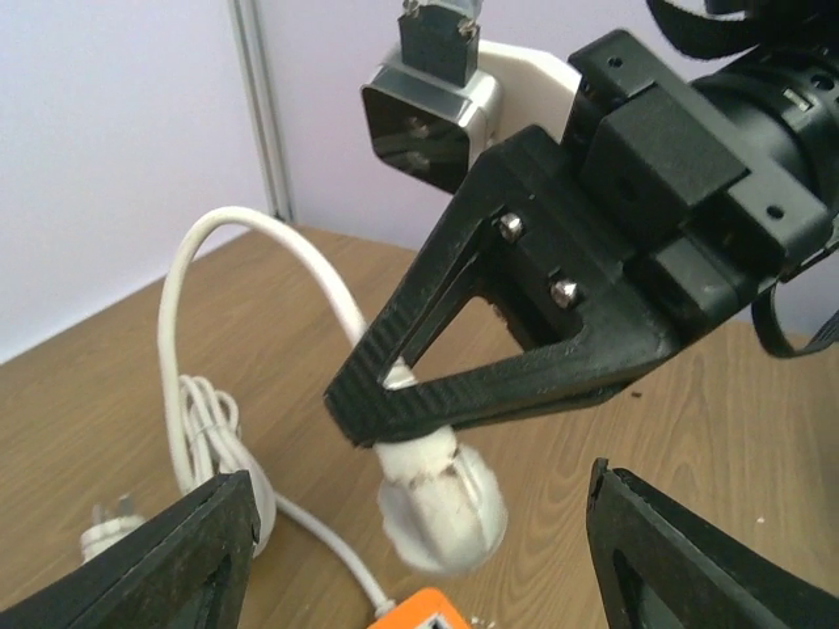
Seen from the camera, does reaching the white plug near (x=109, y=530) from its left put the hand between the orange power strip and the white plug?
=> no
If a scanner read the photo column by column starting from the left, which would it reach first: the white plug or the orange power strip?
=> the white plug
